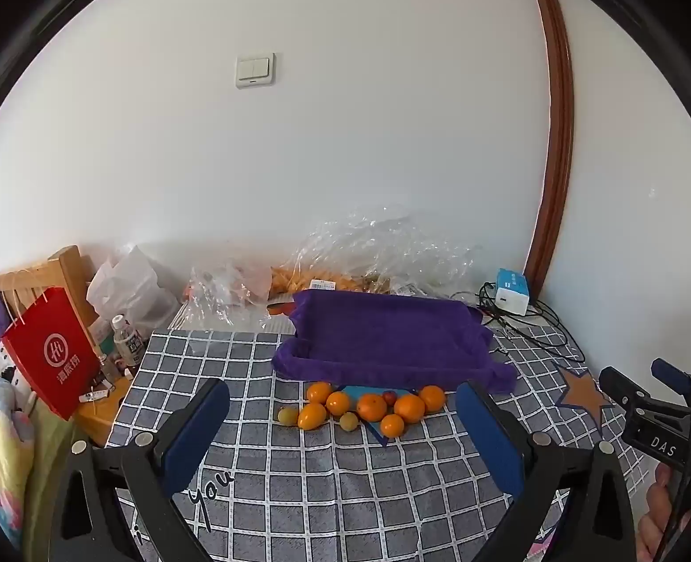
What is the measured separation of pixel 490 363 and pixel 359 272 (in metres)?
0.35

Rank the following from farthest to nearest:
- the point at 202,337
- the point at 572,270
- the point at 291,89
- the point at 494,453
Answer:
1. the point at 572,270
2. the point at 291,89
3. the point at 202,337
4. the point at 494,453

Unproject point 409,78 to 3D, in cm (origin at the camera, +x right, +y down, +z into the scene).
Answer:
(14.4, -46.6, 48.3)

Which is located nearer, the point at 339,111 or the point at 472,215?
the point at 339,111

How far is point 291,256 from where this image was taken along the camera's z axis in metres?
0.60

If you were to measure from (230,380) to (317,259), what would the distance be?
13.00 inches

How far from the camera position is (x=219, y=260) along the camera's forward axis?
53.8cm

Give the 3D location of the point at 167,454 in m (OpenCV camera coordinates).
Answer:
(-0.051, 0.048, 0.053)

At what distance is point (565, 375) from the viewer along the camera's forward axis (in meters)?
0.38

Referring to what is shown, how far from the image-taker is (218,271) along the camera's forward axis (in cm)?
51.5

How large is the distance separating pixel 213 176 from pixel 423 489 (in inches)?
27.85

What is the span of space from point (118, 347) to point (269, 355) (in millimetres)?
364

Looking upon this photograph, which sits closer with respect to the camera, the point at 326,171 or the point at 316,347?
the point at 316,347

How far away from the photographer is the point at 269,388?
0.36 meters

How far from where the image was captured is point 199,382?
355mm

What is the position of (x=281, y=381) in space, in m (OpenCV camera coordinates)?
(-0.096, 0.150, 0.378)

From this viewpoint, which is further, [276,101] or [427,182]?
[427,182]

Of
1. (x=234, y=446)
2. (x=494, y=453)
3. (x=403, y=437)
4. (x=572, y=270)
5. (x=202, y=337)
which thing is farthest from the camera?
(x=572, y=270)

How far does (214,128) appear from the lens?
1.645 ft

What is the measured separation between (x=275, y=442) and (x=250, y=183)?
0.53m

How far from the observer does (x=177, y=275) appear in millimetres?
653

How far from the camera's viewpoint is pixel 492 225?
65.5 cm

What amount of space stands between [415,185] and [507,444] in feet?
2.03
